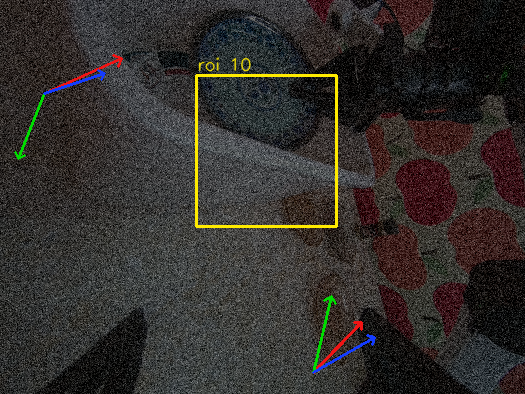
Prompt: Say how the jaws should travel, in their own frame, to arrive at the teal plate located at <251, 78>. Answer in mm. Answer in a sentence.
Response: The TCP reaches the teal plate located at <251, 78> after a tool-frame translation of 0 millimetres left, 84 millimetres up and 201 millimetres forward.

